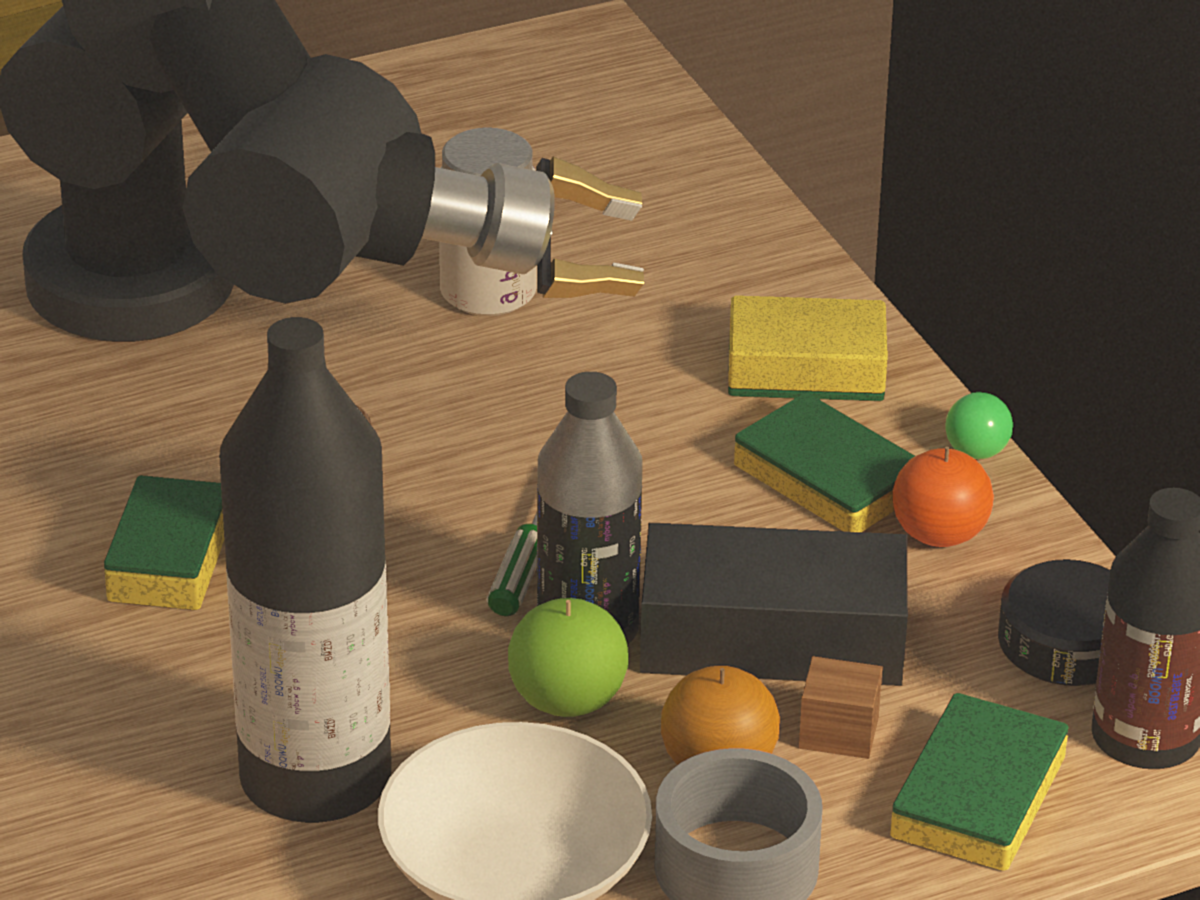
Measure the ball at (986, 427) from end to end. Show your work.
Real size ~ 4.2 cm
Edges: (949, 410), (1008, 438)
Size in the image = sqrt((1008 - 949)**2 + (438 - 410)**2) = 65 px
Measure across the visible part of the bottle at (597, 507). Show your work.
Real size ~ 6.1 cm
Edges: (537, 506), (641, 508)
Size in the image = sqrt((641 - 537)**2 + (508 - 506)**2) = 104 px
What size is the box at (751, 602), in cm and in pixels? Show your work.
Real size ~ 15.6 cm
Edges: (642, 597), (907, 610)
Size in the image = sqrt((907 - 642)**2 + (610 - 597)**2) = 265 px
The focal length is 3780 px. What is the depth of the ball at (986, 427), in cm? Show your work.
Distance = focal length * real size / size in the image = 3780 * 4.2 / 65 = 244.2 cm
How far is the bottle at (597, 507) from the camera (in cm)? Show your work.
Distance = focal length * real size / size in the image = 3780 * 6.1 / 104 = 221.7 cm
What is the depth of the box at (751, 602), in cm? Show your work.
Distance = focal length * real size / size in the image = 3780 * 15.6 / 265 = 222.5 cm
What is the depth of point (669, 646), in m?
2.242
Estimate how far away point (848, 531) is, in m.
2.361
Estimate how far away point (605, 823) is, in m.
2.133
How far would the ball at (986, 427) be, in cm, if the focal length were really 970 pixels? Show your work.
Distance = focal length * real size / size in the image = 970 * 4.2 / 65 = 62.7 cm
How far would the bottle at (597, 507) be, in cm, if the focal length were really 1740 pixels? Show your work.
Distance = focal length * real size / size in the image = 1740 * 6.1 / 104 = 102.1 cm
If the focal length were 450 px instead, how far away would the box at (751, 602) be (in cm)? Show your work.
Distance = focal length * real size / size in the image = 450 * 15.6 / 265 = 26.5 cm
